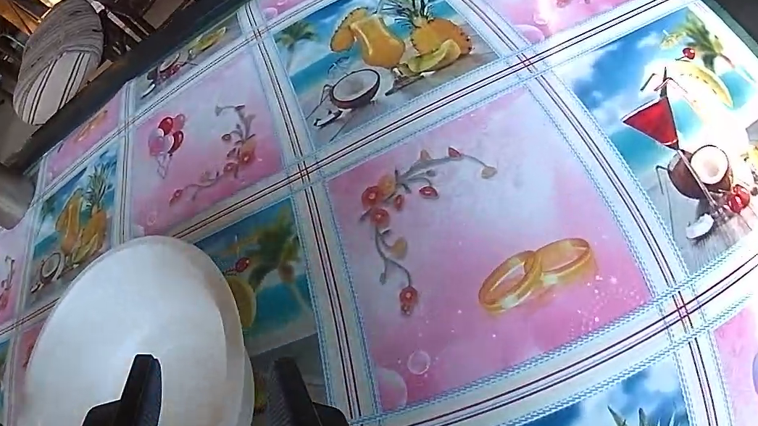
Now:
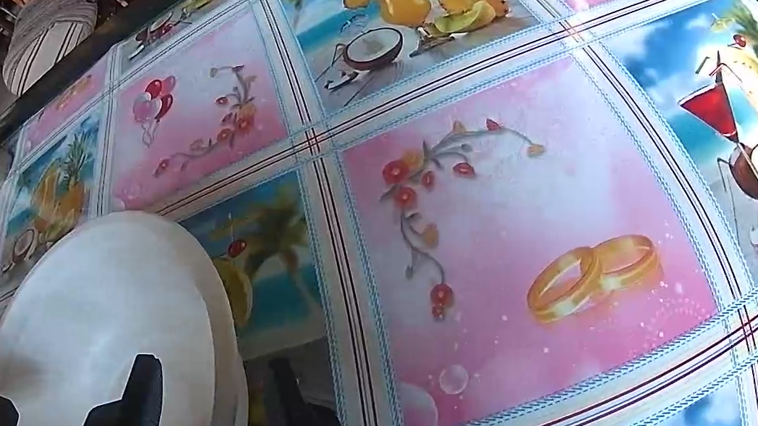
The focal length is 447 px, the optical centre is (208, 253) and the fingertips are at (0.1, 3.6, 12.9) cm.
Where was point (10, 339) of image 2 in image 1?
[45, 353]
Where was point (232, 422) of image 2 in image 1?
[240, 409]
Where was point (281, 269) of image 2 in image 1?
[279, 281]
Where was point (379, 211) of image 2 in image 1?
[358, 229]
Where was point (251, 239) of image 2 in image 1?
[254, 257]
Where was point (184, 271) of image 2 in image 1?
[200, 287]
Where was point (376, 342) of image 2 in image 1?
[356, 335]
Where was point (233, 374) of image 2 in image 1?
[241, 370]
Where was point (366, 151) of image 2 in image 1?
[348, 179]
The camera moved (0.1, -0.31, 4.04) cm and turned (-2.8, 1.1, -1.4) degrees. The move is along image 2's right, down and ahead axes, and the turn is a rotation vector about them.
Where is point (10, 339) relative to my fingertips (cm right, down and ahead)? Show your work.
Match in image 1: (45, 353)
Lens distortion: too large to triangulate
Depth ≈ 20.0 cm
Right of the camera ≈ -9.7 cm
Down from the camera ≈ 4.2 cm
Offset = (right, down, depth) - fingertips = (-9.7, 4.2, 20.0) - (0.1, 3.6, 12.9) = (-9.8, 0.6, 7.1) cm
Would closing now pinch that exact spot? no
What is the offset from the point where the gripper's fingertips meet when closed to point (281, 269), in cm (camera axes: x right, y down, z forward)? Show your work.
Match in image 1: (279, 281)
Lens distortion: small
With the camera's turn undone = (279, 281) rotated by (2.8, -1.1, 1.4) degrees = (270, 261)
Parallax in x = 270 - 281 = -11 px
Pixels from centre = 270 - 208 = 62 px
Depth = (focal length · move right - pixels from centre · move ahead) / parallax = (447 · 0.1 - 62 · 4.04) / (-11) = (44.7 - 250.48) / (-11) = -205.78 / (-11) = 18.7 cm
Right of the camera = (x - centre x) · depth / focal length = (281 - 208) · 18.7 / 447 = 3.1 cm
Down from the camera = (y - centre y) · depth / focal length = (269 - 253) · 18.7 / 447 = 0.7 cm
Offset = (right, down, depth) - fingertips = (3.1, 0.7, 18.7) - (0.1, 3.6, 12.9) = (3.0, -2.9, 5.8) cm
Would closing now pinch that exact spot? no
